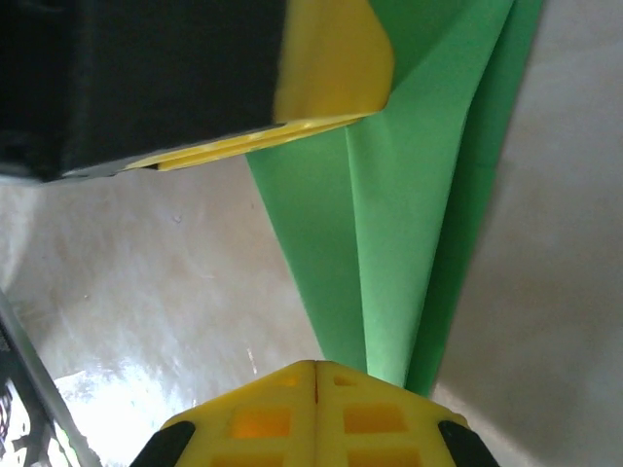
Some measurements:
- What margin of depth does point (81, 251) have over point (467, 275)?
- 13.2 cm
- What depth does the camera see the green paper plane at (409, 243) at?
- 10.4 cm
- Say the depth of point (215, 403).
- 7.0 cm
- What's the camera depth reading for point (360, 318)?
- 11.8 cm
- Quick one: depth of point (584, 353)?
- 8.4 cm
- Depth to point (596, 258), please.
- 8.2 cm
